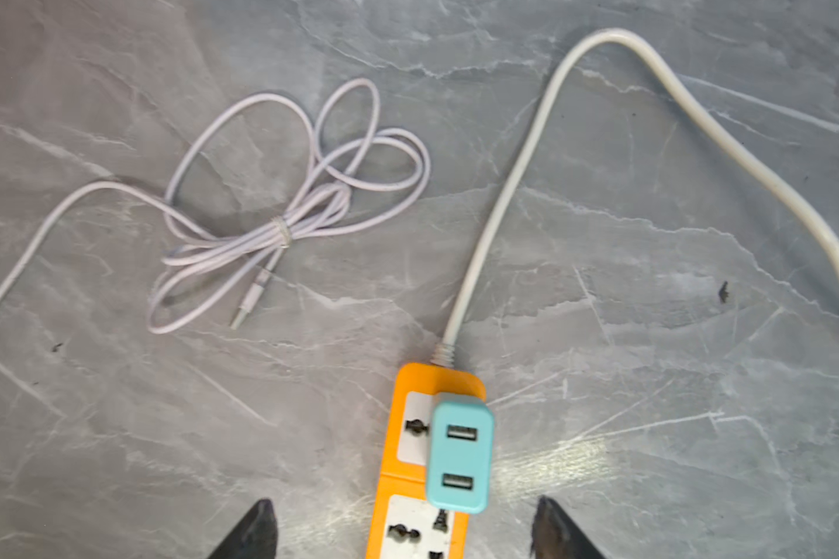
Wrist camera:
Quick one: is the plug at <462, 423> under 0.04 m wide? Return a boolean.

True

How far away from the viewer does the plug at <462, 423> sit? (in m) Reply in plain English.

About 0.164 m.

